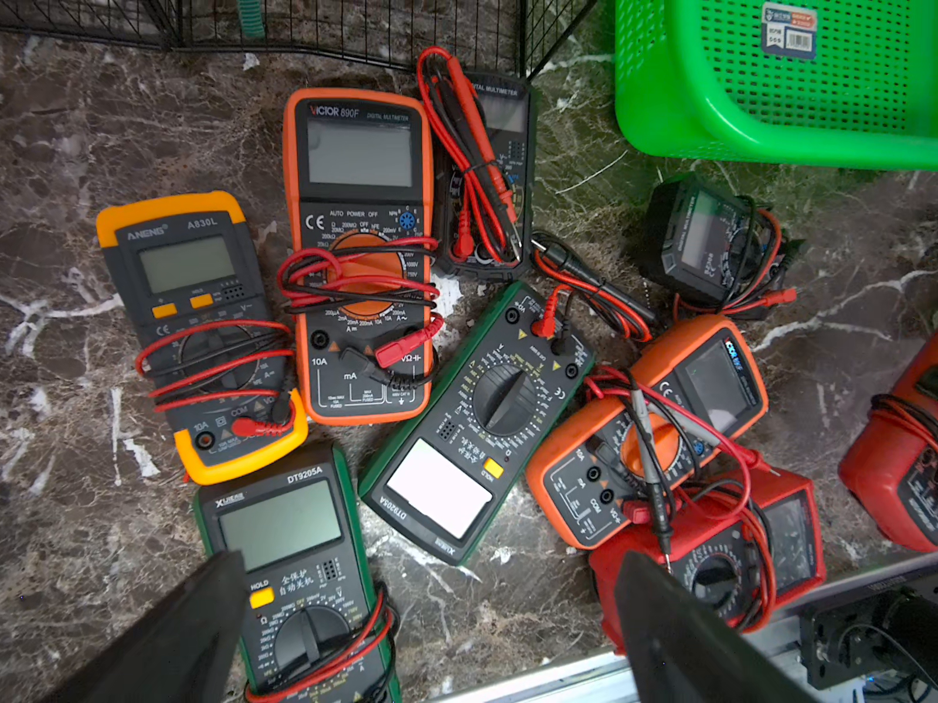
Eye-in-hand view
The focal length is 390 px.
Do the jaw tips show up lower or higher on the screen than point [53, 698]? higher
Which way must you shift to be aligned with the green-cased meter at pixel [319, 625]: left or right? left
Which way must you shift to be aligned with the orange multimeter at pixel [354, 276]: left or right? left
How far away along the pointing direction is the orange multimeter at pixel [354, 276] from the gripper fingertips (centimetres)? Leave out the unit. 13.4
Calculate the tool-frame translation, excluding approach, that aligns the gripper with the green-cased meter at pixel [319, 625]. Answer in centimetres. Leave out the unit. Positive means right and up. (-6.5, -15.4)
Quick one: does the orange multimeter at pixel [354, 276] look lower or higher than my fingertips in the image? higher
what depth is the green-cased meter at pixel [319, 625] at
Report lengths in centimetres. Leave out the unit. 23.3
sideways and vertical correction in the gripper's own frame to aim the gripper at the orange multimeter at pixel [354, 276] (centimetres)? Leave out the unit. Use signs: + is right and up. (-3.8, 2.9)
